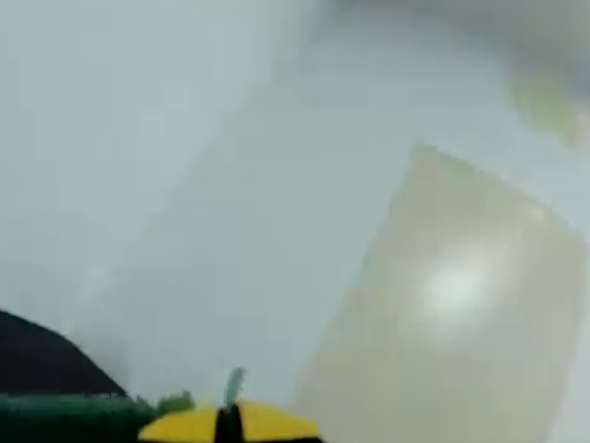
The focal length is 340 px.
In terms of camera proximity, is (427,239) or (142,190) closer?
(142,190)

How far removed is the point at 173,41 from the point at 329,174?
1.639 ft

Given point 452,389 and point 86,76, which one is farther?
point 452,389

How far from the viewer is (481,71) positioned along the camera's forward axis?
110.0 cm

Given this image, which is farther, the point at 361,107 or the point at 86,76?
the point at 361,107

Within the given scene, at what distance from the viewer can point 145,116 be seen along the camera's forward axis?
599mm

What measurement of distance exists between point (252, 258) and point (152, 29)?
537 mm

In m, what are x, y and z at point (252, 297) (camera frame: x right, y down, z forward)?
(-0.093, 0.169, 0.743)

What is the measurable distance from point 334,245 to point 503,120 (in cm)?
79.2

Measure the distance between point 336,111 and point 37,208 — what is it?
0.818 meters

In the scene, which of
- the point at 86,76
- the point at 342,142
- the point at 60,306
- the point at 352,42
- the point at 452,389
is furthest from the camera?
the point at 352,42

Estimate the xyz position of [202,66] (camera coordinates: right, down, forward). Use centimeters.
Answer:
(-19.2, -34.9, 68.3)

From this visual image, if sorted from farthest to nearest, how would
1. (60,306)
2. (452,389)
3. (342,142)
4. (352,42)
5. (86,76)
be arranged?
(352,42), (342,142), (452,389), (60,306), (86,76)

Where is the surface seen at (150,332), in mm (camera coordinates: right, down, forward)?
(-326, 257, 701)

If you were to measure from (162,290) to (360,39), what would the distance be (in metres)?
1.101

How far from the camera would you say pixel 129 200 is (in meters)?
0.652

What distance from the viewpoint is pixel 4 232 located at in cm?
39.1

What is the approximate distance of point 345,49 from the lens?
111.1 cm

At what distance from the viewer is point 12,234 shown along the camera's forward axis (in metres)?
0.407

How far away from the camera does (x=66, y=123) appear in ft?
1.437

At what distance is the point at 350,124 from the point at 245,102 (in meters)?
0.303

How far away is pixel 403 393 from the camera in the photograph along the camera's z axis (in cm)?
64.2

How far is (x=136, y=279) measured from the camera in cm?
74.5
